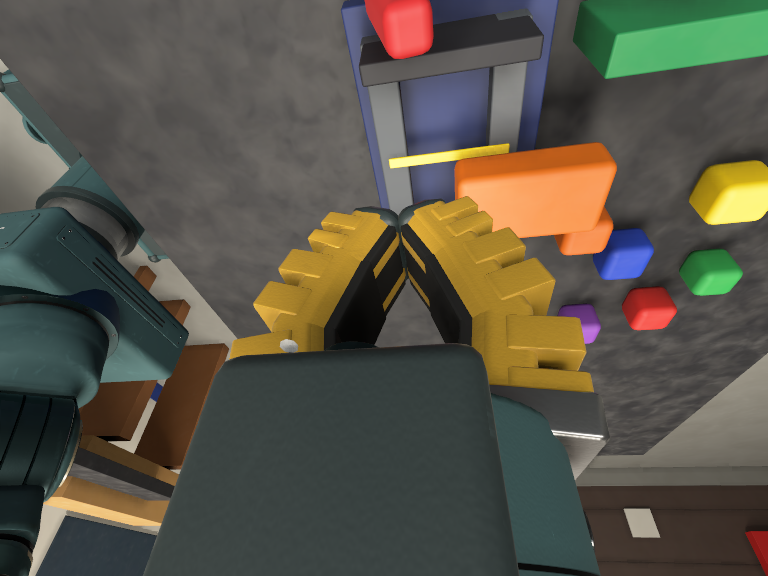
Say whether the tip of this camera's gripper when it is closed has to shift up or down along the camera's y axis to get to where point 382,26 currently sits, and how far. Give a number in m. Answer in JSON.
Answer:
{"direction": "up", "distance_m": 0.132}

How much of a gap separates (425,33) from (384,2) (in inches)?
1.07

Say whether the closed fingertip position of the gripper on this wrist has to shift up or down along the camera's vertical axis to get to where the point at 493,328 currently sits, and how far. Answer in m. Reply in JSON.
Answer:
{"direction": "down", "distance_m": 0.020}

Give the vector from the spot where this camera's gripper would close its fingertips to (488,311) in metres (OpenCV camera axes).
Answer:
(0.018, 0.016, -0.041)

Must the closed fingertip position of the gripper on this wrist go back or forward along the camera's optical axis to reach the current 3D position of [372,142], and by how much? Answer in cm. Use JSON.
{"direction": "forward", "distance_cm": 23.1}

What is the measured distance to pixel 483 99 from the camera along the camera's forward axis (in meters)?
0.327

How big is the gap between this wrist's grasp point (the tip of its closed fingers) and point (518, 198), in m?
0.236

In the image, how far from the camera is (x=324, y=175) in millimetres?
416

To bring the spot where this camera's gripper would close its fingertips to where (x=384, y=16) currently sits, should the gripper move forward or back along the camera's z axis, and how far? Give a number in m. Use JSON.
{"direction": "forward", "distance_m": 0.069}

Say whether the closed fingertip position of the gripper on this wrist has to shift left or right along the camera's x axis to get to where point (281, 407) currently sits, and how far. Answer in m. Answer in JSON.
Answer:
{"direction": "left", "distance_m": 0.017}

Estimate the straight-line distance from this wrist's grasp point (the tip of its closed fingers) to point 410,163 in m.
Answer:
0.246

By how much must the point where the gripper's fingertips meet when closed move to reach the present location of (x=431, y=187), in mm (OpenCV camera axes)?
(44, -96, 268)

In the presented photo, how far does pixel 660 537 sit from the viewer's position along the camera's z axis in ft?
12.274

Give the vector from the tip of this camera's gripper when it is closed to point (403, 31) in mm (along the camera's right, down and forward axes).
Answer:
(4, -127, 71)

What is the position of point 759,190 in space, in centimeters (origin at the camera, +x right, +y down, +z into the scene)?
(36.1, -9.4, 35.8)

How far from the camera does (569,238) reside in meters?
0.413

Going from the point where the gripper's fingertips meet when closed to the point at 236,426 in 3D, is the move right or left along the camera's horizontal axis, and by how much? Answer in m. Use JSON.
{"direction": "left", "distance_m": 0.022}

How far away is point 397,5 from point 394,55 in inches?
0.89

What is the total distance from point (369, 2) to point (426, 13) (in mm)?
60

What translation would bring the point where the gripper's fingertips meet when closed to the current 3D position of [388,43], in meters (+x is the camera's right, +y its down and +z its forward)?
(-0.004, -0.125, 0.077)
